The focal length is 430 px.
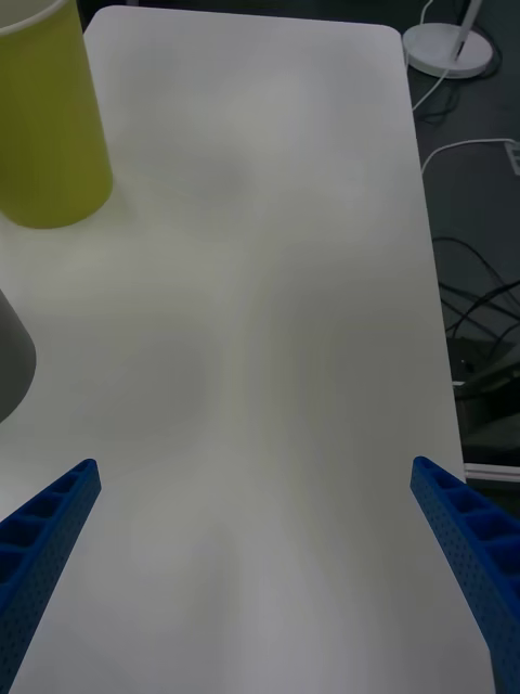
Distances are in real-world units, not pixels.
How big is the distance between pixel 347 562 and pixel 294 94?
692mm

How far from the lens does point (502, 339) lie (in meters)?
1.386

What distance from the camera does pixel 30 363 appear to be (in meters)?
0.440

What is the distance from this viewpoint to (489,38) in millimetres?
2301

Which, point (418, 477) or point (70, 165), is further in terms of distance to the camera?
point (70, 165)

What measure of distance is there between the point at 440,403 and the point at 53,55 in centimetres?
49.6

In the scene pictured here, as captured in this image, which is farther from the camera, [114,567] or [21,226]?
[21,226]

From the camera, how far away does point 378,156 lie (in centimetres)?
62.2

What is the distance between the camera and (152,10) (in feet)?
2.669

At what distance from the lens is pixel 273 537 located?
37.4cm

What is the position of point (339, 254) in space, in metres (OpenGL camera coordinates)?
(0.101, 0.118, -0.529)

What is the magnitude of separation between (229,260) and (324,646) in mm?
405

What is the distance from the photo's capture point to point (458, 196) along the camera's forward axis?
1.752m

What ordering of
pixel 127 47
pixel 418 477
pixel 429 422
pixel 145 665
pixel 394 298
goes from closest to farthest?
pixel 418 477 < pixel 145 665 < pixel 429 422 < pixel 394 298 < pixel 127 47

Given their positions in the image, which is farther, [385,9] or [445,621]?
[385,9]

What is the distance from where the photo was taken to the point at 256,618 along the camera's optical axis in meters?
0.347

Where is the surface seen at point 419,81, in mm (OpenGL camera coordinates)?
(815, 1350, -2129)

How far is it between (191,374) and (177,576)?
18.8cm

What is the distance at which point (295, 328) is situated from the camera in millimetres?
477

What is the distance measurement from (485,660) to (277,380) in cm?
28.9

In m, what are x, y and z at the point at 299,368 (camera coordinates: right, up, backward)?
(0.044, -0.020, -0.453)

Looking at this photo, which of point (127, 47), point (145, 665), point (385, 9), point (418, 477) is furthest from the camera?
point (385, 9)

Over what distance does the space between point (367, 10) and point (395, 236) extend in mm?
2691
